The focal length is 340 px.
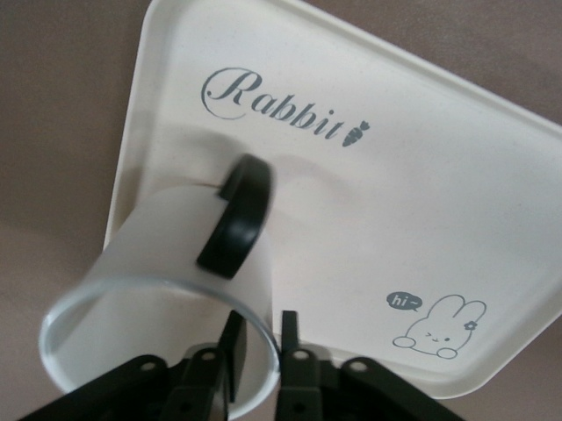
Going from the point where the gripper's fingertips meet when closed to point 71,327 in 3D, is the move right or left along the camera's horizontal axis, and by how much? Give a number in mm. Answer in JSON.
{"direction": "left", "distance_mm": 74}

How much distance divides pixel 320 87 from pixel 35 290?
22.9cm

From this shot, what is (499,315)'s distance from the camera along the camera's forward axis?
0.830 feet

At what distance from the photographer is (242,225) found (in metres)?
0.123

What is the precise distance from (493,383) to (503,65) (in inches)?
10.49

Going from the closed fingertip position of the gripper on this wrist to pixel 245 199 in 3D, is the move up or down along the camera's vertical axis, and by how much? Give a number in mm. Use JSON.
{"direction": "up", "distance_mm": 68}

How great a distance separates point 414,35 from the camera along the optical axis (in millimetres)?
162

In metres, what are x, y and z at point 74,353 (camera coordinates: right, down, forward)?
(-0.086, 0.057, 0.138)

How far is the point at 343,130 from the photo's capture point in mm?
181

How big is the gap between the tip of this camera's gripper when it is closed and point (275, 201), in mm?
79

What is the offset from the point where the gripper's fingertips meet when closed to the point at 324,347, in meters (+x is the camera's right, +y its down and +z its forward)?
(0.042, 0.041, 0.099)

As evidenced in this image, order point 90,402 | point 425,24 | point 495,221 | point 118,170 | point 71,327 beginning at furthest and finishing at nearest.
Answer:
point 495,221 → point 118,170 → point 425,24 → point 71,327 → point 90,402

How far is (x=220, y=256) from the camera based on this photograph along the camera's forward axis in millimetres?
124

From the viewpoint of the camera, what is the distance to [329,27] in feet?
0.516

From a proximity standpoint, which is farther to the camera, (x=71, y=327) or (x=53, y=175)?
(x=53, y=175)

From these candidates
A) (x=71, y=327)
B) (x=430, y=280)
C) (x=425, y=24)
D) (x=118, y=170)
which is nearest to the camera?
(x=71, y=327)

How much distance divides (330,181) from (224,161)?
61 mm

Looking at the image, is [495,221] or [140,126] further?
[495,221]

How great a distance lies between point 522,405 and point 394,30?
34.9cm

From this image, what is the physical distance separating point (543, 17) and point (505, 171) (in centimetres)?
7.7

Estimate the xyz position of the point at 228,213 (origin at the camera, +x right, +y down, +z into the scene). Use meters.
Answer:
(-0.020, 0.000, 0.126)

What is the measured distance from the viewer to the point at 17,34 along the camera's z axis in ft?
0.516

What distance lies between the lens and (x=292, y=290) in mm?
234

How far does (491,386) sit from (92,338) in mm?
321

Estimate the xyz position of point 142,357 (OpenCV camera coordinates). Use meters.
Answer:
(-0.047, 0.048, 0.113)

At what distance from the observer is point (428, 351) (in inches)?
10.68

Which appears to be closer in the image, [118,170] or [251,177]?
[251,177]
